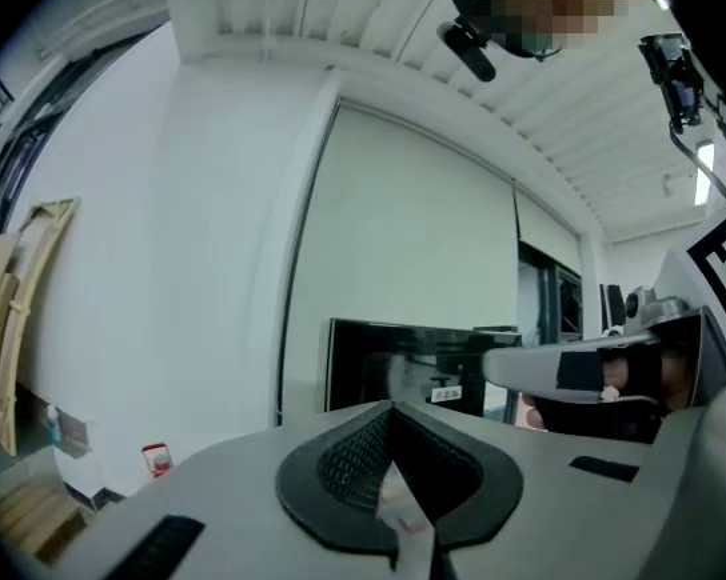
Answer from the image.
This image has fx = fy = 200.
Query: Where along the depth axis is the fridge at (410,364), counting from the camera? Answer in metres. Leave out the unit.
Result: 0.283
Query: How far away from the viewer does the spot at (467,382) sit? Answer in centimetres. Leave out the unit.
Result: 29.9
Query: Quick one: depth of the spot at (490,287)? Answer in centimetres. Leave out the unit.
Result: 133.6
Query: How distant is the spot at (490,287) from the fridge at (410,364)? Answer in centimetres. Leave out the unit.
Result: 138.2
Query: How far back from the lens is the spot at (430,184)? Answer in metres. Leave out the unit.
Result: 1.295
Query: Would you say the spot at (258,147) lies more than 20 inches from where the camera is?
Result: yes
